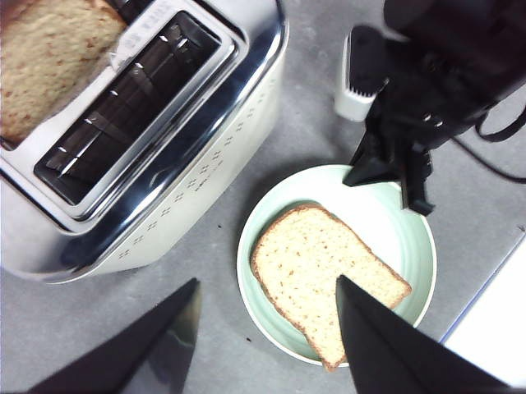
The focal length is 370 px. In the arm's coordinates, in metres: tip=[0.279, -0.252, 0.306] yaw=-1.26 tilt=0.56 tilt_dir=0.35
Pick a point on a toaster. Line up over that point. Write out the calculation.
Toaster: pixel (113, 176)
Where the gripper would land: (277, 278)
Error right in the picture ≈ -0.098 m
Error up in the picture ≈ 0.063 m
Picture right, in the arm's axes = (cos(yaw), sin(yaw)) = (cos(-1.26), sin(-1.26)) = (0.306, -0.952)
Picture up, in the arm's axes = (-sin(yaw), cos(yaw)) = (0.952, 0.306)
Move = error right × picture right + error up × picture up = -0.098 × (0.306, -0.952) + 0.063 × (0.952, 0.306) = (0.030, 0.113) m
Goal = tip + move = (0.279, -0.252) + (0.030, 0.113) = (0.309, -0.139) m
Distance to move = √(0.030² + 0.113²) = 0.117 m
Lined up already (within 0.02 m)? 0.117 ≥ 0.02, so no
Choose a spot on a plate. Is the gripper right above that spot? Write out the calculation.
Plate: pixel (397, 233)
Where the gripper would land: (277, 278)
Error right in the picture ≈ 0.129 m
Error up in the picture ≈ 0.047 m
Picture right, in the arm's axes = (cos(yaw), sin(yaw)) = (cos(-1.26), sin(-1.26)) = (0.306, -0.952)
Picture up, in the arm's axes = (-sin(yaw), cos(yaw)) = (0.952, 0.306)
Move = error right × picture right + error up × picture up = 0.129 × (0.306, -0.952) + 0.047 × (0.952, 0.306) = (0.084, -0.108) m
Goal = tip + move = (0.279, -0.252) + (0.084, -0.108) = (0.363, -0.360) m
Distance to move = √(0.084² + (-0.108)²) = 0.137 m
Lined up (within 0.02 m)? 0.137 ≥ 0.02, so no
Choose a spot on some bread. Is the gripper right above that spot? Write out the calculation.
Bread: pixel (307, 248)
Where the gripper would land: (277, 278)
Error right in the picture ≈ 0.030 m
Error up in the picture ≈ 0.029 m
Picture right, in the arm's axes = (cos(yaw), sin(yaw)) = (cos(-1.26), sin(-1.26)) = (0.306, -0.952)
Picture up, in the arm's axes = (-sin(yaw), cos(yaw)) = (0.952, 0.306)
Move = error right × picture right + error up × picture up = 0.030 × (0.306, -0.952) + 0.029 × (0.952, 0.306) = (0.037, -0.020) m
Goal = tip + move = (0.279, -0.252) + (0.037, -0.020) = (0.316, -0.272) m
Distance to move = √(0.037² + (-0.020)²) = 0.042 m
Lined up (within 0.02 m)? 0.042 ≥ 0.02, so no
